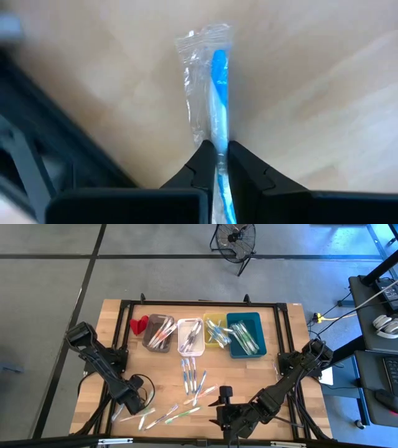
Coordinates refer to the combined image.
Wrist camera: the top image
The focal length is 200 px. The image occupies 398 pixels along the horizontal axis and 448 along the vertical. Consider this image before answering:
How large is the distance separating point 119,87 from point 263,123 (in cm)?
7.2

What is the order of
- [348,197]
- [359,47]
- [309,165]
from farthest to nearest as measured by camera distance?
[309,165]
[359,47]
[348,197]

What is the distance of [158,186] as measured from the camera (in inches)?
4.76

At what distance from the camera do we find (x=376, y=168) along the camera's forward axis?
0.089 meters

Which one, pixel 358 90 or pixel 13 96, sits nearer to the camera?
pixel 358 90

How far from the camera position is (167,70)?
0.300 ft

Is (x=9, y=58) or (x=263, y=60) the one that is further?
(x=9, y=58)

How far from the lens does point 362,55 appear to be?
0.242 ft

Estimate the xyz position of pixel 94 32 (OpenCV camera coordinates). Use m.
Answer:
(-0.049, -0.038, 0.091)

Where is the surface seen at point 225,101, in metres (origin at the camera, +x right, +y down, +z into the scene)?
(0.011, -0.005, 0.090)

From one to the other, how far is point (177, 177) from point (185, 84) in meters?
0.042

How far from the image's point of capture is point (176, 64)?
0.291ft

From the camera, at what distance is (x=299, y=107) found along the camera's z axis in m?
0.086

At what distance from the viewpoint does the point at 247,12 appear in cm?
7.6

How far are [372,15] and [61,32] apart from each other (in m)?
0.128

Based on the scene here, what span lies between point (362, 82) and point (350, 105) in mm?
10

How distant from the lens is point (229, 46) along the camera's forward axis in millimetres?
81
